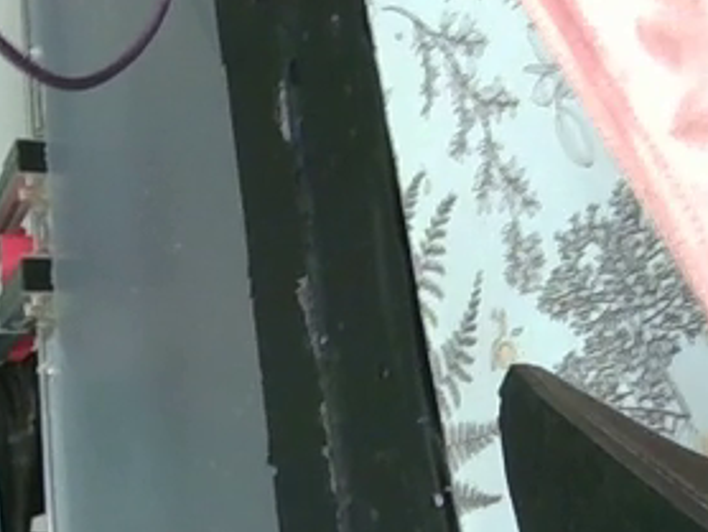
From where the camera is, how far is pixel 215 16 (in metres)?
0.513

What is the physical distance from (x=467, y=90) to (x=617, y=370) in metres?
0.105

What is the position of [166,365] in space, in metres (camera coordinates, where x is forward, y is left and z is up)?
(0.564, 0.107, -0.057)

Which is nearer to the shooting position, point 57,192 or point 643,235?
point 643,235

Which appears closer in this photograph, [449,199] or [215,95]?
[449,199]

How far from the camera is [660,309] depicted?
257mm

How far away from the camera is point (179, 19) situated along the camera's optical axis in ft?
1.836

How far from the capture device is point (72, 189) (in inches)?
29.95

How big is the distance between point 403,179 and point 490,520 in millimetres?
119

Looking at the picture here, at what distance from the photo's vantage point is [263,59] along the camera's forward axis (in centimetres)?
45.8

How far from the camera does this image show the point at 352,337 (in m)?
0.385

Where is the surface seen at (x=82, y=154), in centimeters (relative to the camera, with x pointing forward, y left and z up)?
(74.0, 20.6, 8.5)

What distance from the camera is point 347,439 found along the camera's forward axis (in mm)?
387

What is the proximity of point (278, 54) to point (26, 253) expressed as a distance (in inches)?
20.18

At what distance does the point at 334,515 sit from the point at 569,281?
0.513 feet

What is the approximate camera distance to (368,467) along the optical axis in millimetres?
375

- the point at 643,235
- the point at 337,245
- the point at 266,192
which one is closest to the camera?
the point at 643,235

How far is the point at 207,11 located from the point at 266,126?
4.00 inches

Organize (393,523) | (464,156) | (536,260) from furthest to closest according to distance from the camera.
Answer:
1. (393,523)
2. (464,156)
3. (536,260)

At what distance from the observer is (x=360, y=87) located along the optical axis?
38.5 cm

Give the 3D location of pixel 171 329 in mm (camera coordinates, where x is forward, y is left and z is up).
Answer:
(557, 103, -36)

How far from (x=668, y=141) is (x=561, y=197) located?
0.044 metres

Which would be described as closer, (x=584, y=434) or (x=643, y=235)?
(x=584, y=434)
